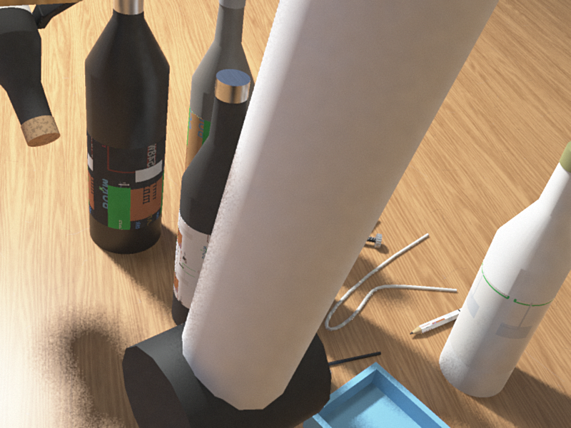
Compute the depth of the pencil located at (436,322) in camera coordinates. Give it in meters. Digits only.
0.817

From the camera, how far is the bottle located at (126,132) (meters)? Digits only.
0.730

Judging by depth only, is pixel (11,159) nearer to the viewer than pixel (530,240)?
No

Between pixel (73,164) and pixel (455,335), which is at greater depth?
pixel (73,164)

Which is nearer in depth, pixel (362,70) or pixel (197,78)?
pixel (362,70)

camera to pixel (417,70) distance pls
Give it in meters. Digits only.
0.242

